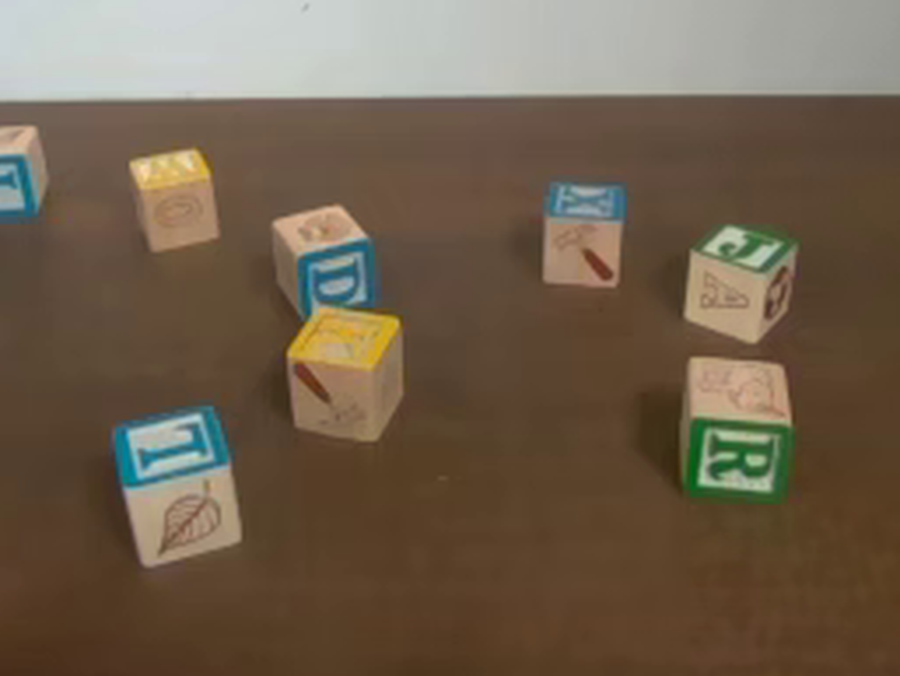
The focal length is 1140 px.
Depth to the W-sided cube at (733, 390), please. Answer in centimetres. Roughly 34.3 cm
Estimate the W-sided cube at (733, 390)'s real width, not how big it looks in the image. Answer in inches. Roughly 1.2 in
